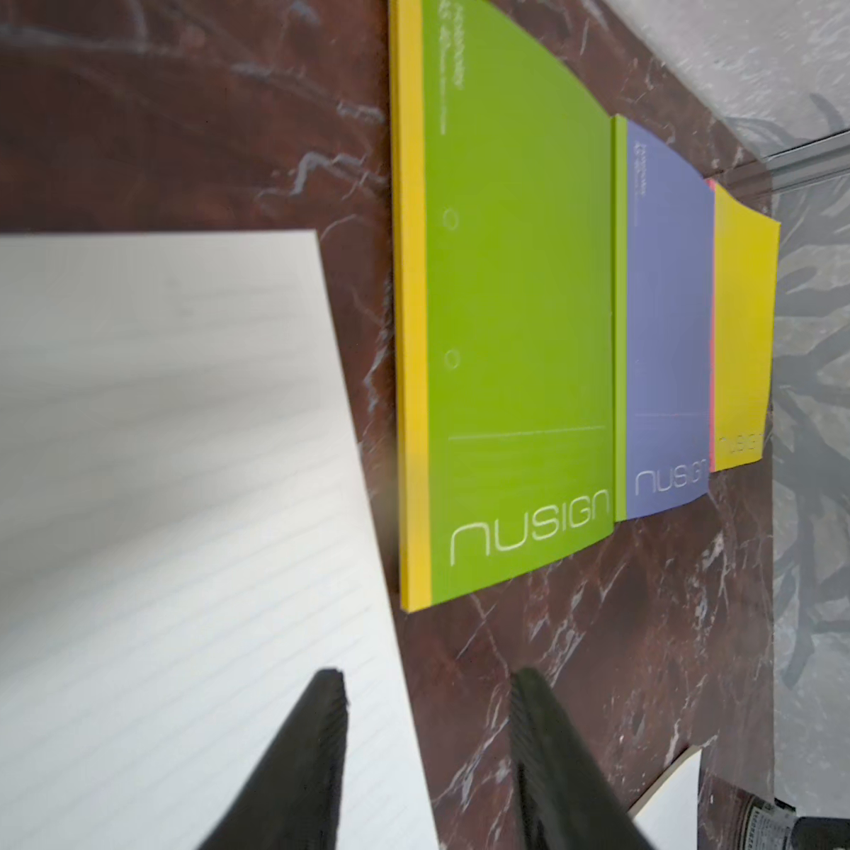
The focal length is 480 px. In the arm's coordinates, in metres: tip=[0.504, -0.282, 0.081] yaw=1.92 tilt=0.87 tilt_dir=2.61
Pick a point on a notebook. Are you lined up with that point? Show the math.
Notebook: at (518, 444)
Spot straight below the gripper: (290, 615)
Error right in the picture ≈ 0.101 m
Error up in the picture ≈ 0.046 m
Picture right, in the arm's axes = (cos(yaw), sin(yaw)) = (cos(1.92), sin(1.92)) = (-0.342, 0.940)
Picture up, in the arm's axes = (-sin(yaw), cos(yaw)) = (-0.940, -0.342)
Move = error right × picture right + error up × picture up = 0.101 × (-0.342, 0.940) + 0.046 × (-0.940, -0.342) = (-0.078, 0.079) m
Goal = tip + move = (0.504, -0.282) + (-0.078, 0.079) = (0.426, -0.203) m
Length of the move = √((-0.078)² + 0.079²) = 0.111 m
Lined up (within 0.02 m)? 0.111 ≥ 0.02, so no
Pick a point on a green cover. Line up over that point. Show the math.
Green cover: at (518, 128)
Spot straight below the gripper: (290, 615)
Error right in the picture ≈ 0.098 m
Error up in the picture ≈ 0.172 m
Picture right, in the arm's axes = (cos(yaw), sin(yaw)) = (cos(1.92), sin(1.92)) = (-0.342, 0.940)
Picture up, in the arm's axes = (-sin(yaw), cos(yaw)) = (-0.940, -0.342)
Move = error right × picture right + error up × picture up = 0.098 × (-0.342, 0.940) + 0.172 × (-0.940, -0.342) = (-0.195, 0.033) m
Goal = tip + move = (0.504, -0.282) + (-0.195, 0.033) = (0.309, -0.249) m
Length of the move = √((-0.195)² + 0.033²) = 0.198 m
Already lined up (within 0.02 m)? 0.198 ≥ 0.02, so no
